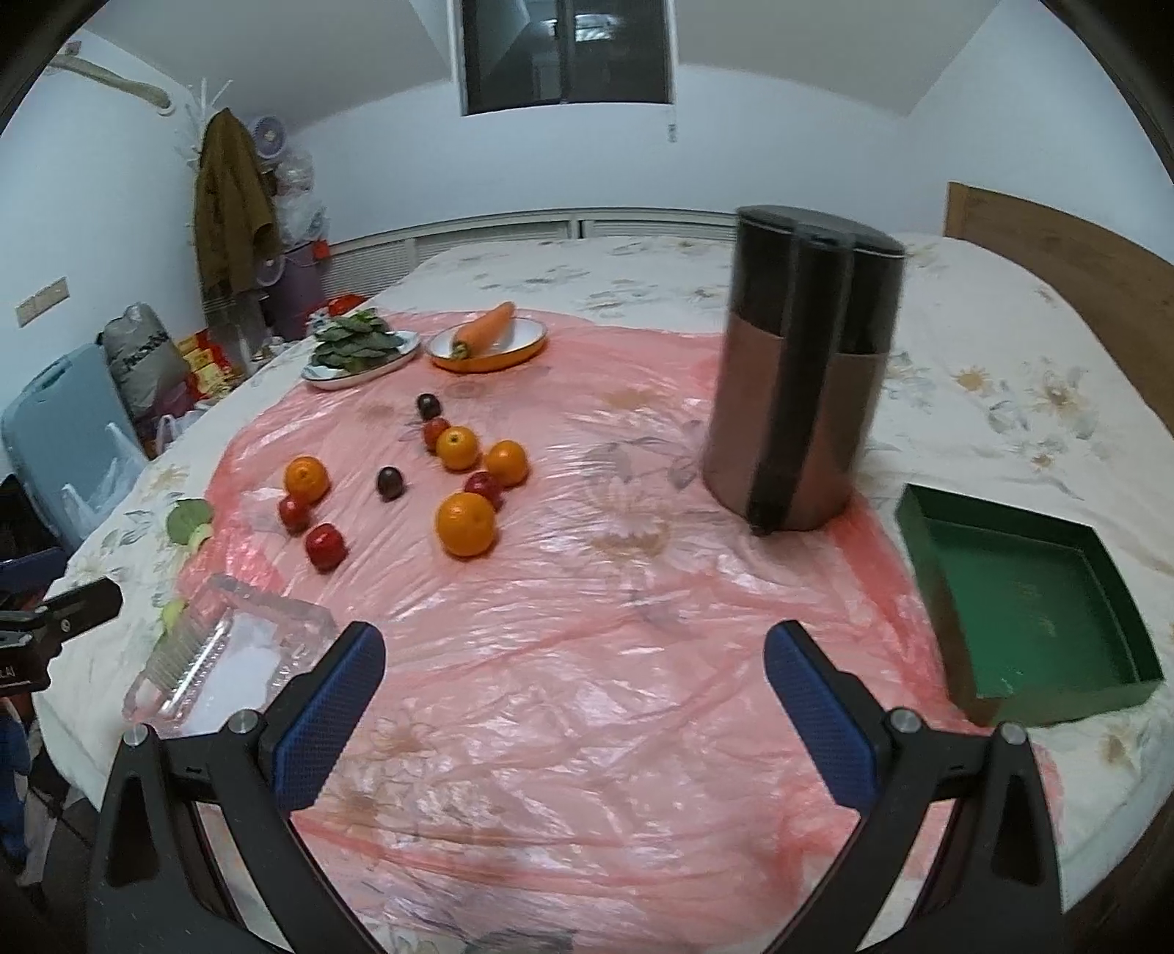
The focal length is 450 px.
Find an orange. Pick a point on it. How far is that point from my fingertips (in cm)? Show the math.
Where the fingertips would meet: pixel (579, 616), depth ≈ 12.9 cm
Orange: pixel (467, 521), depth ≈ 30.5 cm
Ahead = object depth − fingertip depth = 30.5 − 12.9 = 17.6 cm
Right of the fingertips ≈ -7.6 cm
Down from the fingertips ≈ -1.6 cm
Distance = √(ahead² + right² + down²) = √(17.6² + (-7.6)² + (-1.6)²) = 19.2 cm
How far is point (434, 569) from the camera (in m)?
0.304
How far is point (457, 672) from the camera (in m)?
0.227
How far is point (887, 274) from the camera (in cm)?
20.9
